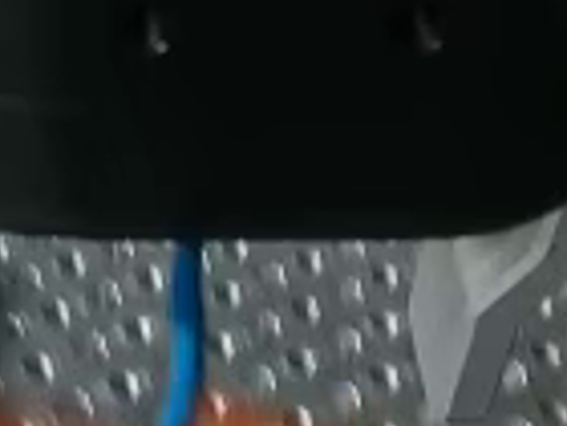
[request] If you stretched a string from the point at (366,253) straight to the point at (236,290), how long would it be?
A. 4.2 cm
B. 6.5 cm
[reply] A
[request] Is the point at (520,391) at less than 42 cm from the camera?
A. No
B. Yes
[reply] B
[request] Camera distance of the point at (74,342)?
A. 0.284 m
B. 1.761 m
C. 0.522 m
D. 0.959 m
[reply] A
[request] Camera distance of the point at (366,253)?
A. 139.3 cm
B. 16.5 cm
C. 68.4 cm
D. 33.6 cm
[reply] D
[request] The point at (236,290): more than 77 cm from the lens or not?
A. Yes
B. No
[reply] B
